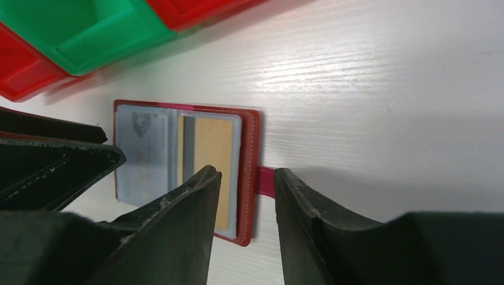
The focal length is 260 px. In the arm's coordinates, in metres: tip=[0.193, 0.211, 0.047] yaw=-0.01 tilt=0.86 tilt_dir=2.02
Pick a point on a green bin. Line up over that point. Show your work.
Green bin: pixel (86, 32)
Spot straight below the gripper: (274, 159)
Error right in the picture ~ -0.137 m
Error up in the picture ~ 0.094 m
Picture right, in the arm's axes = (cos(yaw), sin(yaw)) = (cos(-0.01), sin(-0.01)) = (1.000, -0.010)
Picture up, in the arm's axes = (-sin(yaw), cos(yaw)) = (0.010, 1.000)
Move = error right * picture right + error up * picture up = -0.137 * (1.000, -0.010) + 0.094 * (0.010, 1.000) = (-0.136, 0.095) m
Target = tip + move = (0.193, 0.211) + (-0.136, 0.095) = (0.057, 0.306) m
Distance to move = sqrt((-0.136)**2 + 0.095**2) = 0.166 m
Lined up before the move (within 0.02 m)? 0.166 >= 0.02, so no
